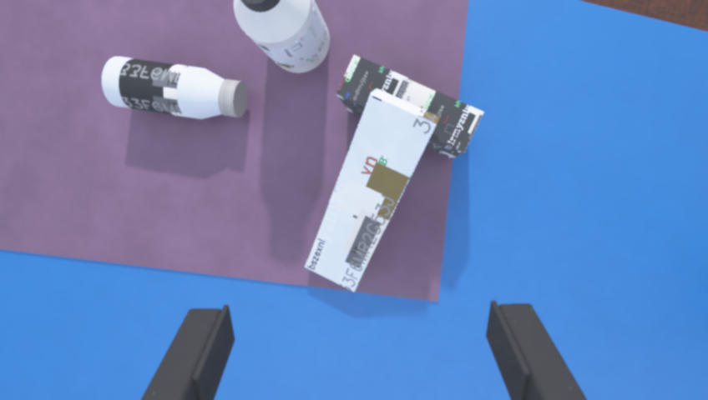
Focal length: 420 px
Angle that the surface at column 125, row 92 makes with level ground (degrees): 29°
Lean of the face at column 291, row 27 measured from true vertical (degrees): 33°
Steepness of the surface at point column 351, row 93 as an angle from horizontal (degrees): 1°
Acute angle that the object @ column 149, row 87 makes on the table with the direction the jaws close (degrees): 10°
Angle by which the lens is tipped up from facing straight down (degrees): 7°
